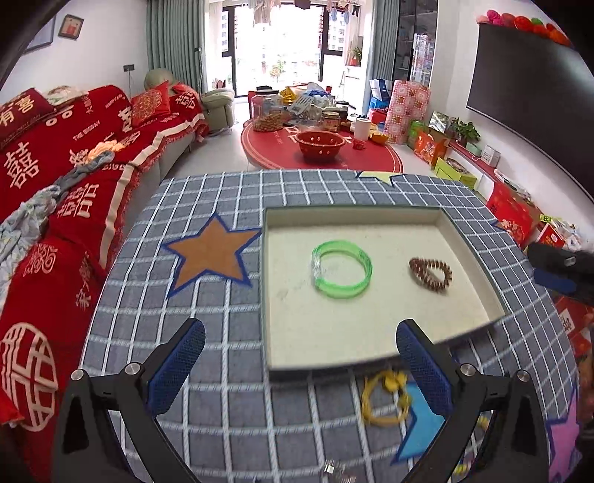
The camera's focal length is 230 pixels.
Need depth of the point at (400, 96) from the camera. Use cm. Around 183.9 centimetres.
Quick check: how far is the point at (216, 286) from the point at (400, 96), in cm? Around 261.9 centimetres.
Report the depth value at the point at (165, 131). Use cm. Approximately 117.5 centimetres.
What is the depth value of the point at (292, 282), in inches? About 10.1 inches from the camera.
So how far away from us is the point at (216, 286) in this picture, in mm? Somewhere near 251 millimetres.
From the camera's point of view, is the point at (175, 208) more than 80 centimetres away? no
